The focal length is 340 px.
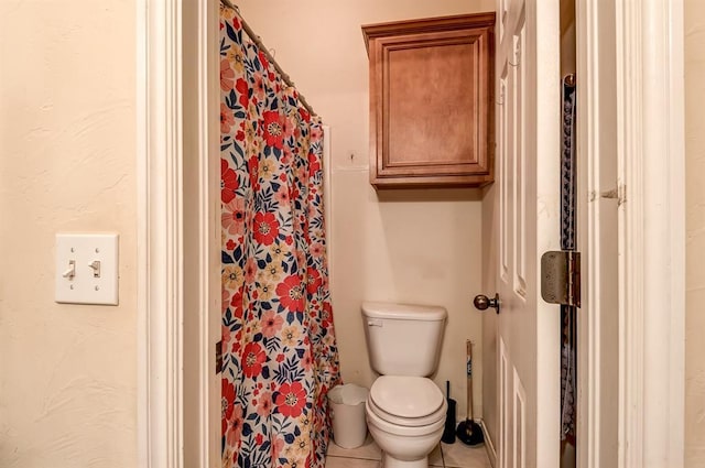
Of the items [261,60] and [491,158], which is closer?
[261,60]

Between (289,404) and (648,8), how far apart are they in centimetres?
149

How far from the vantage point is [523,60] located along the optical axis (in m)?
0.72

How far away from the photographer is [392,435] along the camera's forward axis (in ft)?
4.67

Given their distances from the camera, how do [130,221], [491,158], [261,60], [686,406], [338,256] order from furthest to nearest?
[338,256], [491,158], [261,60], [130,221], [686,406]

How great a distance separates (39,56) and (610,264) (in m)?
0.93

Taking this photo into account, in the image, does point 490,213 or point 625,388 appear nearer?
point 625,388

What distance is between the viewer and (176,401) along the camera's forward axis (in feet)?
1.65

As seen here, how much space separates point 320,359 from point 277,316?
1.96 ft

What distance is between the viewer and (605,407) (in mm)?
460

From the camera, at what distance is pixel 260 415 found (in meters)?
1.25

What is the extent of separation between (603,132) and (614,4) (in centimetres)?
16

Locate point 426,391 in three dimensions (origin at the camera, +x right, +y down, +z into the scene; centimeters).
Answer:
(35, 75, 161)

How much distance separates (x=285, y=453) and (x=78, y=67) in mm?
1395

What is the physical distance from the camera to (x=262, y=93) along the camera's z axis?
4.09 feet

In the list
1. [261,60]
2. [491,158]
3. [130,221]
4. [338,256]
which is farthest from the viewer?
[338,256]

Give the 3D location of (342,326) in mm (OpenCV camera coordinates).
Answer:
(-64, 565, 2072)

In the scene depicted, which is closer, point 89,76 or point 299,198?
point 89,76

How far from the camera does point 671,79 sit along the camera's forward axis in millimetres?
397

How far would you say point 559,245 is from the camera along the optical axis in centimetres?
59

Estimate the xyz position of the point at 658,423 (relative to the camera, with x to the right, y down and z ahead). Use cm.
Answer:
(36, 23, 41)

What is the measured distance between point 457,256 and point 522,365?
4.22ft

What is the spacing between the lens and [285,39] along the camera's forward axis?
2.14m
